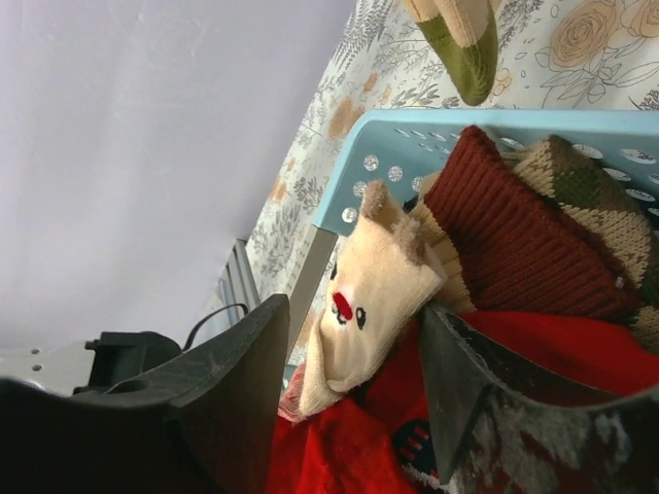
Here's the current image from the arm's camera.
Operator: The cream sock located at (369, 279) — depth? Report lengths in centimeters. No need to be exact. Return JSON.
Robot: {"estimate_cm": 15}
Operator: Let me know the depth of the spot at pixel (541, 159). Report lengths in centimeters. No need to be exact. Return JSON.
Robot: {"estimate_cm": 12}
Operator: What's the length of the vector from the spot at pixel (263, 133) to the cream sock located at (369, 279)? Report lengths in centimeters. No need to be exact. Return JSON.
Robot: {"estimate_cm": 52}
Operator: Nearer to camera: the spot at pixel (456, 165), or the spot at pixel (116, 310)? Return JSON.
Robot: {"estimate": "spot at pixel (456, 165)"}
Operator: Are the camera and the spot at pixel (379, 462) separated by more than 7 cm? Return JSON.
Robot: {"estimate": true}
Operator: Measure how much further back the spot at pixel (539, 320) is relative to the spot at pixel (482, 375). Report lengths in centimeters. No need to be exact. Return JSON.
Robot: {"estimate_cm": 4}
